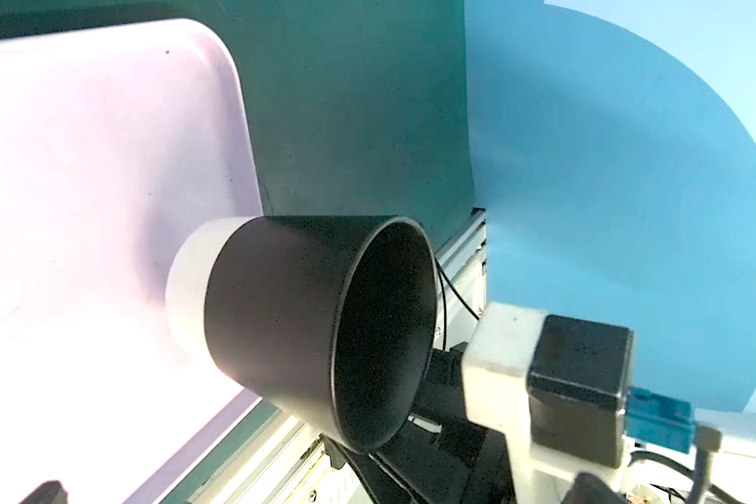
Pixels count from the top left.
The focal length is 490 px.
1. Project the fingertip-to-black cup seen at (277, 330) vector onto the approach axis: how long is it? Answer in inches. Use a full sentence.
The forward offset of the black cup seen at (277, 330) from the gripper's fingertips along the approach axis is 3.6 in.
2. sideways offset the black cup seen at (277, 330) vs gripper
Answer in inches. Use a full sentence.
To be in line with the black cup seen at (277, 330), the fingertips should slide 0.5 in left.
